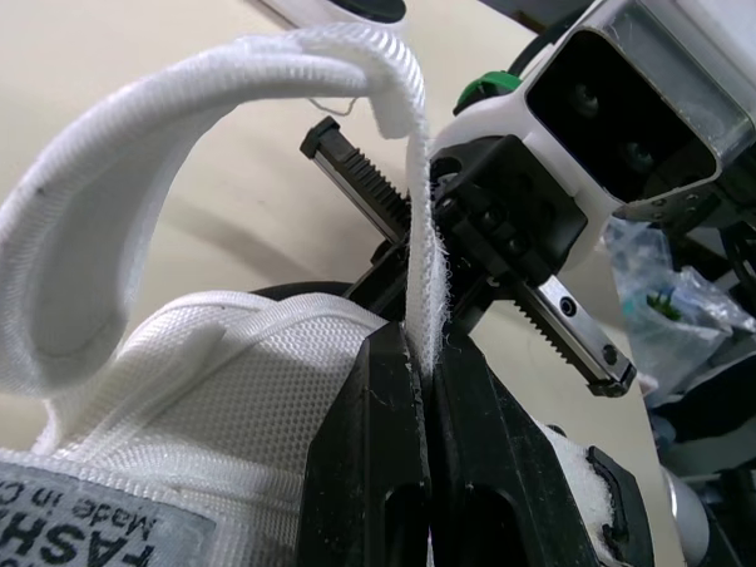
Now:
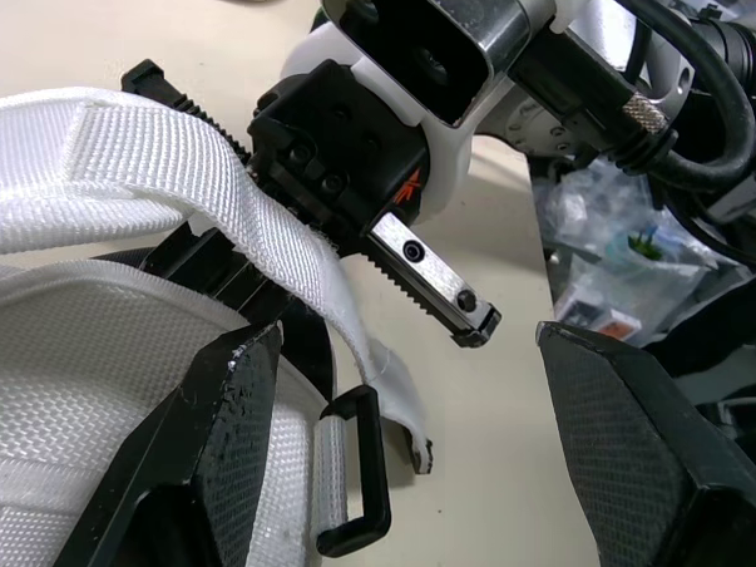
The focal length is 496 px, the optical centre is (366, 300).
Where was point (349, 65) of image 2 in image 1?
[522, 138]
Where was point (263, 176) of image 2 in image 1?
[445, 230]
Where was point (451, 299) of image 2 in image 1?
[599, 352]
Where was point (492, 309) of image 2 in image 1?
[629, 364]
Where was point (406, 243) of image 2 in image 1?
[562, 299]
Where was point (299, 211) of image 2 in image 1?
[470, 261]
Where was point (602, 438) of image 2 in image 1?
on the gripper
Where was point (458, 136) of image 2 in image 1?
[612, 208]
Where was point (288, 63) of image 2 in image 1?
[451, 127]
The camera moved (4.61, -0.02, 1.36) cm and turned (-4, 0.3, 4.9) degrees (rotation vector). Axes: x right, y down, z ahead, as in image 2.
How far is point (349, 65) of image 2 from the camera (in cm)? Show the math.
Match in image 1: (522, 138)
Lens distortion: small
With the camera's turn undone = (522, 138) rotated by (4, -0.3, -4.9) degrees = (507, 86)
Parallax in x = 507 - 349 = 158 px
Pixels from centre = 507 - 366 = 141 px
Depth = (focal length * move right - pixels from centre * move ahead) / parallax = (496 * 4.61 - 141 * 1.36) / 158 = (2286.56 - 191.76) / 158 = 2094.8 / 158 = 13.3 cm
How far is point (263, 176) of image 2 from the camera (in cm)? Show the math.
Match in image 1: (445, 230)
Lens distortion: small
With the camera's turn undone = (445, 230) rotated by (4, -0.3, -4.9) degrees = (436, 188)
Parallax in x = 436 - 263 = 173 px
Pixels from centre = 436 - 366 = 70 px
Depth = (focal length * move right - pixels from centre * move ahead) / parallax = (496 * 4.61 - 70 * 1.36) / 173 = (2286.56 - 95.2) / 173 = 2191.36 / 173 = 12.7 cm
